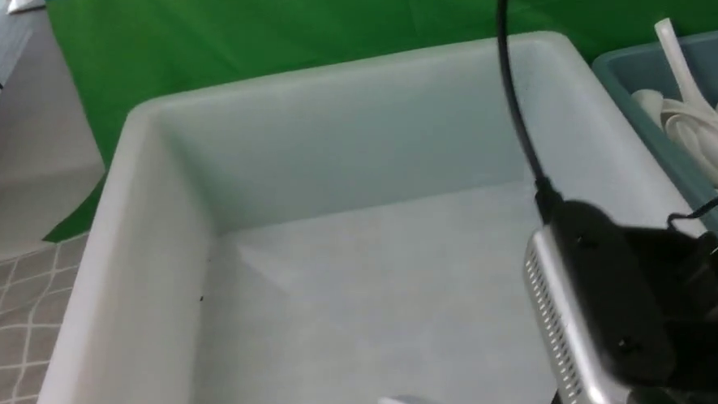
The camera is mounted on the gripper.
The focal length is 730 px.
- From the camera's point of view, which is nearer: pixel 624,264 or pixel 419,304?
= pixel 624,264
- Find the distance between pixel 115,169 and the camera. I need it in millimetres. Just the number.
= 624
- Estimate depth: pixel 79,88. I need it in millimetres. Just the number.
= 733
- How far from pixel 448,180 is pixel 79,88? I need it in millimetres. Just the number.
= 370
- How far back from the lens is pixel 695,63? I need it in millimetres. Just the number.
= 761
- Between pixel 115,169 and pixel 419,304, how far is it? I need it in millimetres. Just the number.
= 278
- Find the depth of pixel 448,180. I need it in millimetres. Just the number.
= 755
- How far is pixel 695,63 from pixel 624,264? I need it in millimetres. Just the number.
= 587
